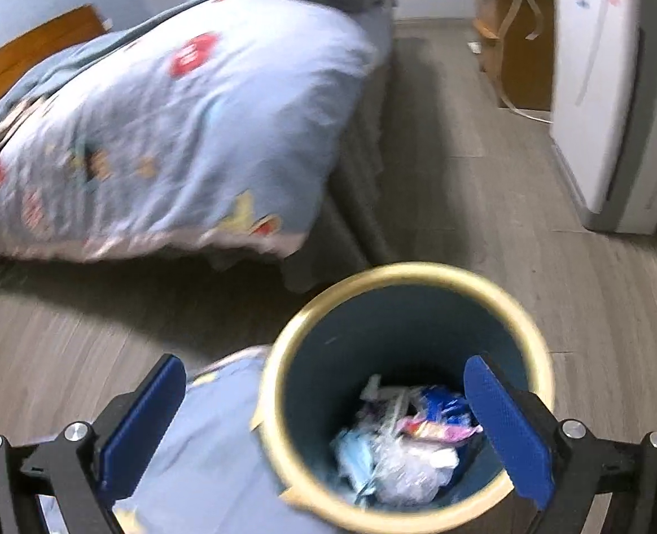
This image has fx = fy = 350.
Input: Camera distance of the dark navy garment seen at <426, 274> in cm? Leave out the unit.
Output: dark navy garment not visible
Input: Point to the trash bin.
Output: <526, 323>
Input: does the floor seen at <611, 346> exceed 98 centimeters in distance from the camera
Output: no
